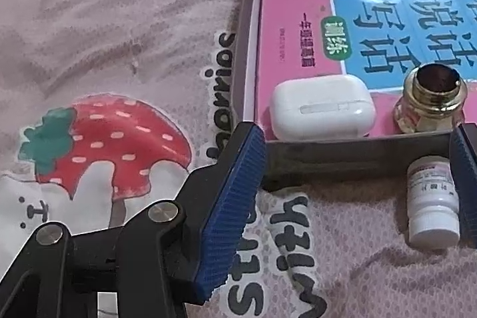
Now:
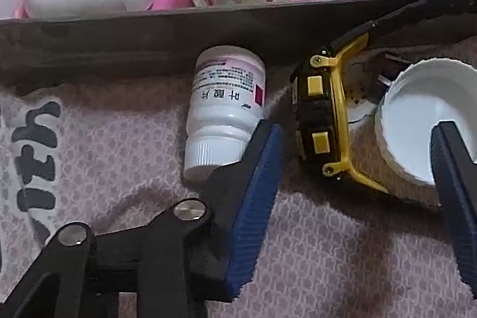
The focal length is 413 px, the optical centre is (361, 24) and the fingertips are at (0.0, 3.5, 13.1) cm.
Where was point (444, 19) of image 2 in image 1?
out of view
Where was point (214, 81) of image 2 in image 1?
[429, 179]
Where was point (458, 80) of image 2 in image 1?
out of view
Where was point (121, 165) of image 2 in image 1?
[359, 237]
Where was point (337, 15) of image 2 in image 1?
out of view
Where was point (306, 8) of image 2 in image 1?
out of view
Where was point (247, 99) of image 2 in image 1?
[451, 188]
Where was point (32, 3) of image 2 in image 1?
[285, 128]
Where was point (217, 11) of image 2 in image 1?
[423, 136]
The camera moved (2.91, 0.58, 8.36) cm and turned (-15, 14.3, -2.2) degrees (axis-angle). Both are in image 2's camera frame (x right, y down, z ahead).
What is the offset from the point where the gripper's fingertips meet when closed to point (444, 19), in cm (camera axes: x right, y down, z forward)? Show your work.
In image 1: out of view, so can't triangulate
Depth by eye ~ 17.5 cm
Right of the camera = (x - centre x) * depth / focal length = (444 - 361) * 17.5 / 413 = 3.5 cm
Down from the camera = (y - centre y) * depth / focal length = (19 - 24) * 17.5 / 413 = -0.2 cm
Offset = (right, down, depth) - fingertips = (3.5, -0.2, 17.5) - (0.0, 3.5, 13.1) = (3.5, -3.7, 4.4) cm
If I closed now, would that point be between the fingertips? no
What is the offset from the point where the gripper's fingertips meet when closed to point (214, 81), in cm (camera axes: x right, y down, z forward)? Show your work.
In image 1: (429, 179)
Lens distortion: too large to triangulate
Depth by eye ~ 13.0 cm
Right of the camera ~ -4.9 cm
Down from the camera ~ 1.9 cm
Offset = (right, down, depth) - fingertips = (-4.9, 1.9, 13.0) - (0.0, 3.5, 13.1) = (-4.9, -1.6, -0.1) cm
If I closed now, would that point be between the fingertips? maybe
